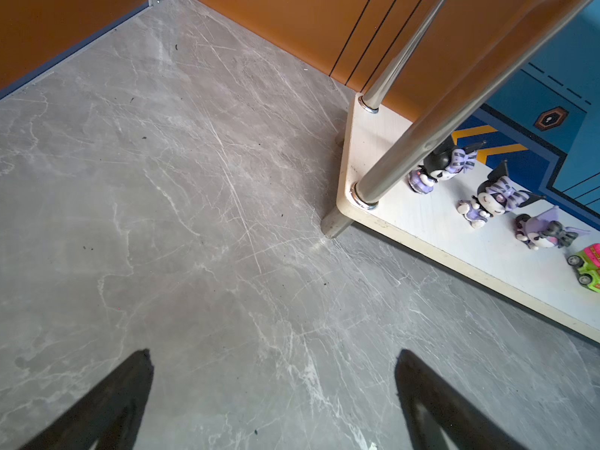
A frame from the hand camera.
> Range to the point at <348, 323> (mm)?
254 millimetres
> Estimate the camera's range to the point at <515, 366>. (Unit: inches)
13 inches
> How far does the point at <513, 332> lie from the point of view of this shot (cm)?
35 centimetres
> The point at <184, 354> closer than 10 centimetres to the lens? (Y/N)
N
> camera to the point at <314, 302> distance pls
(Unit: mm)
248 millimetres
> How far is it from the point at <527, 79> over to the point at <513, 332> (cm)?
42 centimetres
